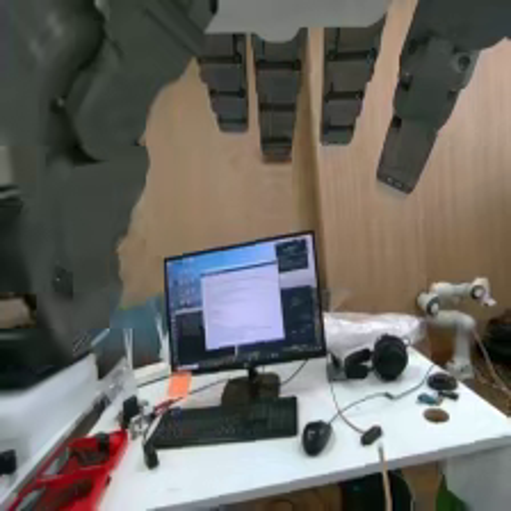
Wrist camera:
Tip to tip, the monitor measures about 52.9 centimetres.
